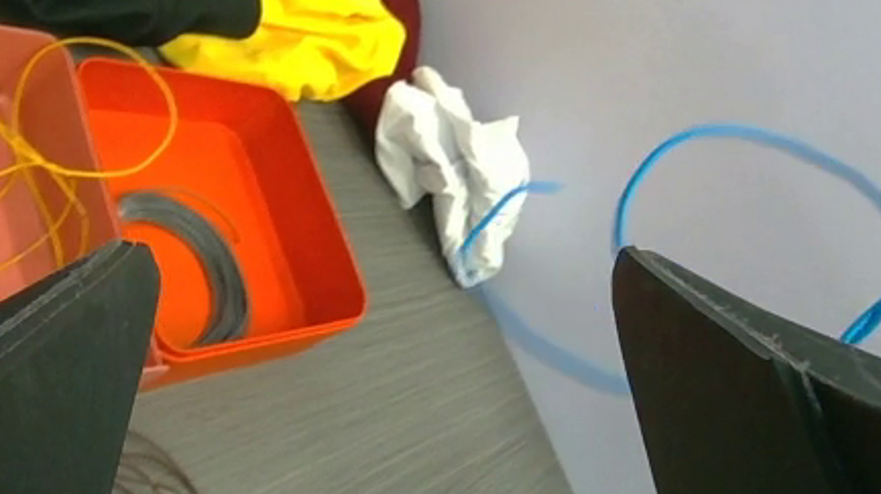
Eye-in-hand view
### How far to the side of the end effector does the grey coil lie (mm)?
Left: 149 mm

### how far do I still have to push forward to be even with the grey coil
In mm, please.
224 mm

